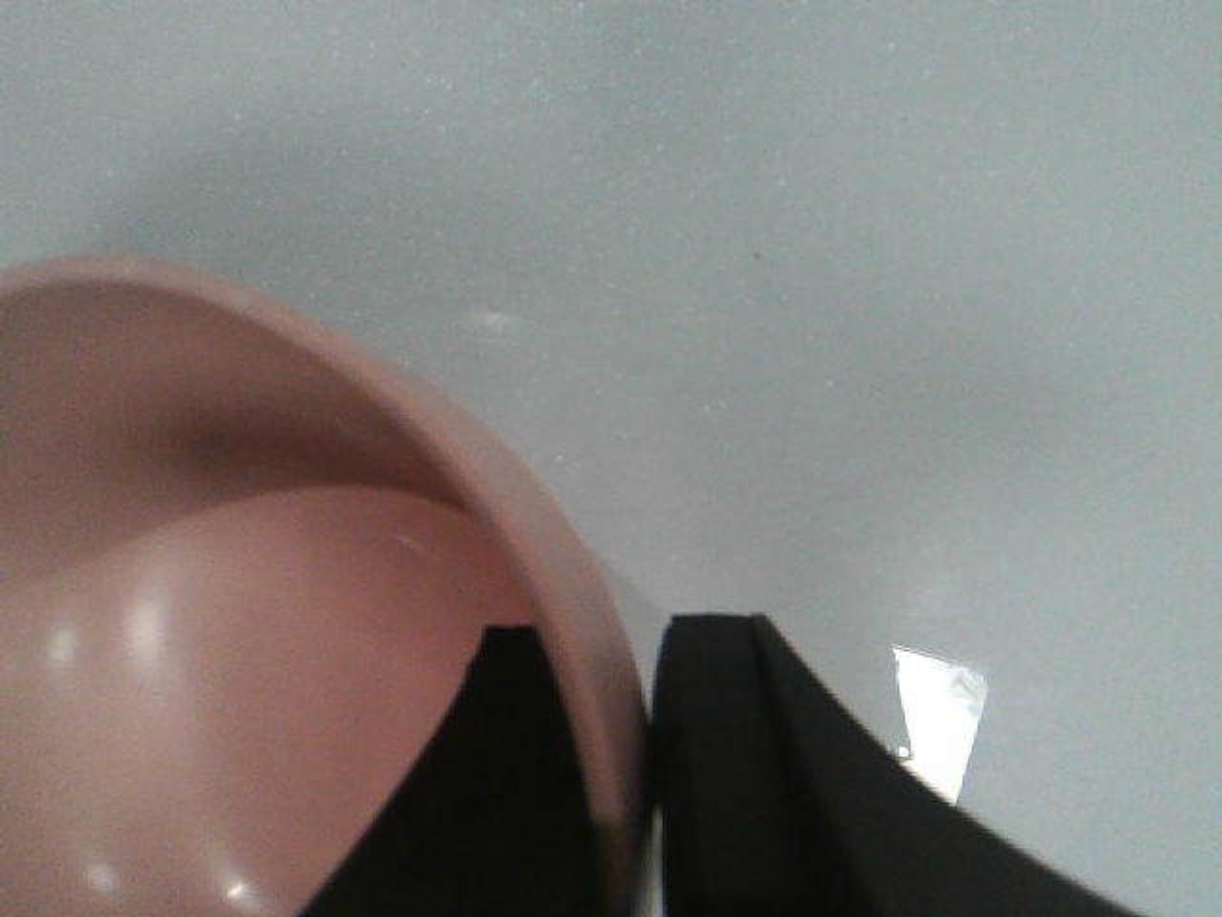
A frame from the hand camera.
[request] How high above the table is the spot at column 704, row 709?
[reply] 8.0 cm
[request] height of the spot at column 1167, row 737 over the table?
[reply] 0.0 cm
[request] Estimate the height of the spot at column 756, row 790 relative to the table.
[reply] 9.2 cm
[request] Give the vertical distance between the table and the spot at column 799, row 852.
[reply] 9.8 cm
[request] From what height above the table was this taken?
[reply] 17.5 cm
